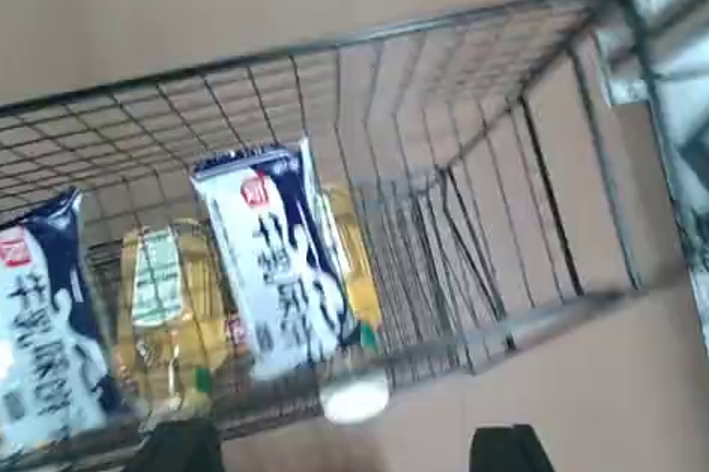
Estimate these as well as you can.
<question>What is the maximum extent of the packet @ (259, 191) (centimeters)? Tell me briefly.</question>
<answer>Roughly 8.6 cm.</answer>
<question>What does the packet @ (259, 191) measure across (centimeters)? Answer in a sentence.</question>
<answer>I'd say 3.8 cm.</answer>
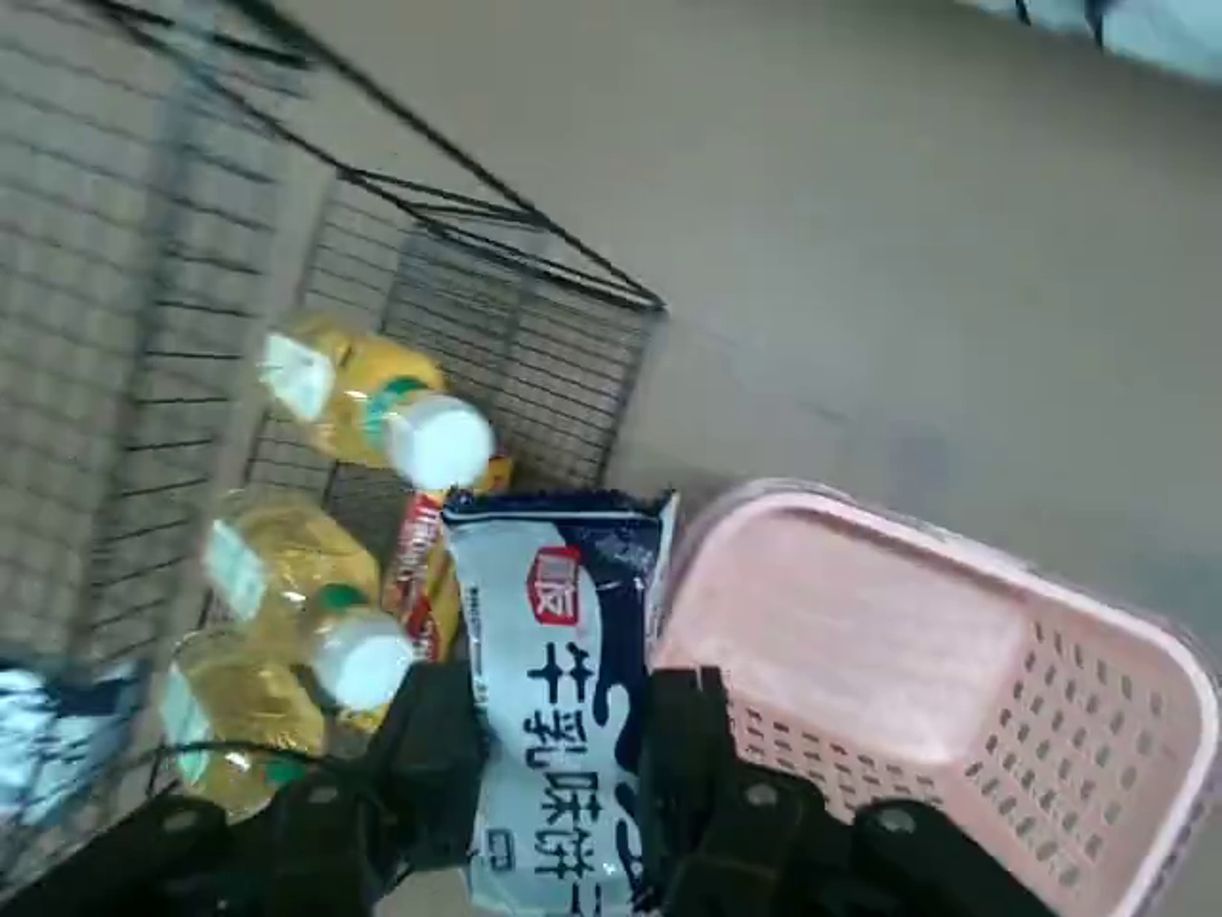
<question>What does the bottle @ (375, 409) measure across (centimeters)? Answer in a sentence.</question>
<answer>I'd say 6.0 cm.</answer>
